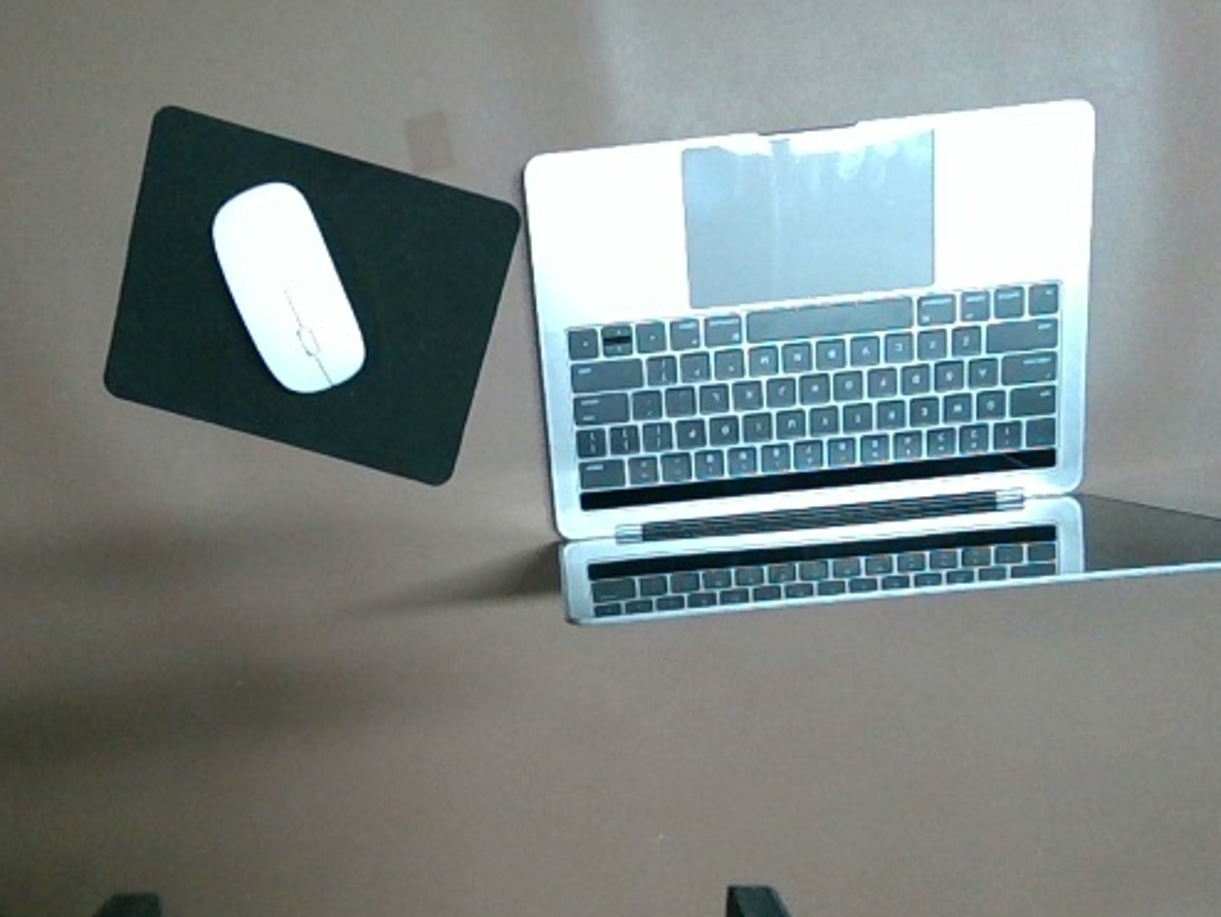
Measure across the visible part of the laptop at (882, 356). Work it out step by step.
Real size ≈ 30.1 cm
Edge pixels: (545, 388), (1086, 338)
Apparent size = √((1086 - 545)² + (388 - 338)²) = 543 px
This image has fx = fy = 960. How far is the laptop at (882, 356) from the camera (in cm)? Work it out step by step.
Depth = focal length × real size / apparent size = 960 × 30.1 / 543 = 53.2 cm
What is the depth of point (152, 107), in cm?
51.3
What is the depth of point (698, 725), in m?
0.586
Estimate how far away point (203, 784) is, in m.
0.602
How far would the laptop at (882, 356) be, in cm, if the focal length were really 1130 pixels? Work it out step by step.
Depth = focal length × real size / apparent size = 1130 × 30.1 / 543 = 62.6 cm
